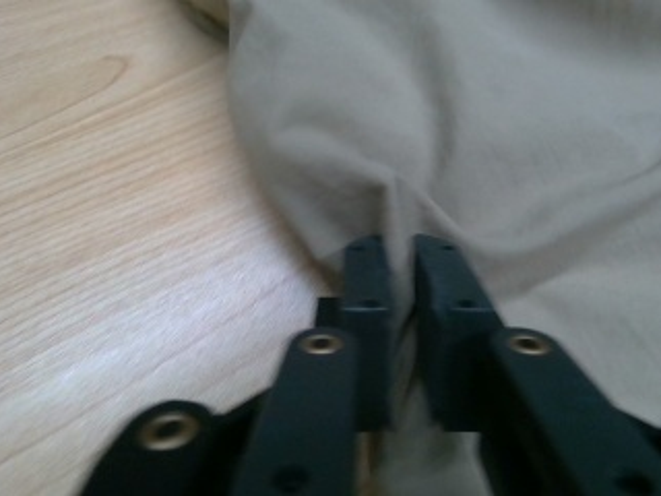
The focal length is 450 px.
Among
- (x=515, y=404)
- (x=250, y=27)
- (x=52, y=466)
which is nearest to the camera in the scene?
(x=515, y=404)

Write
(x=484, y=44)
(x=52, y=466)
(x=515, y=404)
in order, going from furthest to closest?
1. (x=484, y=44)
2. (x=52, y=466)
3. (x=515, y=404)

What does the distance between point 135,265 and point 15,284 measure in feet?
0.095

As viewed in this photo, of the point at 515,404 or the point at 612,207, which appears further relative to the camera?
the point at 612,207

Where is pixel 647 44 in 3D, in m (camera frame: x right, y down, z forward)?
(0.118, -0.076, 0.159)

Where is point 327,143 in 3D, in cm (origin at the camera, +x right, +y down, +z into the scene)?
(-0.1, -2.5, 10.9)

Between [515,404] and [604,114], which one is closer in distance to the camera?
[515,404]

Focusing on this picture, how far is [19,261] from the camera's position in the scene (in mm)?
119

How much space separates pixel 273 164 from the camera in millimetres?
108

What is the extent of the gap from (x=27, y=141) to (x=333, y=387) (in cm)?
12.7

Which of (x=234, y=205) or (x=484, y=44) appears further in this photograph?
(x=484, y=44)

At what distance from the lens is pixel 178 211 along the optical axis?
0.127 metres

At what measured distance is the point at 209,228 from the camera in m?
0.125

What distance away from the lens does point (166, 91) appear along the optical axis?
5.78 inches

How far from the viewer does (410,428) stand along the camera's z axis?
0.086 meters

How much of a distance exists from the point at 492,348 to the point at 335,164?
2.18 inches

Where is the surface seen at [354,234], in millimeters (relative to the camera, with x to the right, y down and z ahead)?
(6, -3, 105)

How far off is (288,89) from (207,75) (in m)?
0.047

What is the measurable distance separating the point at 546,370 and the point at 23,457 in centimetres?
10.7

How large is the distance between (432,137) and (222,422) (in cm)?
9.4

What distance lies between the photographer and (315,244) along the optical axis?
0.338 feet

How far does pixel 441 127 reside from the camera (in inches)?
5.06

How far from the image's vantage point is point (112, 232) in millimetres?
124
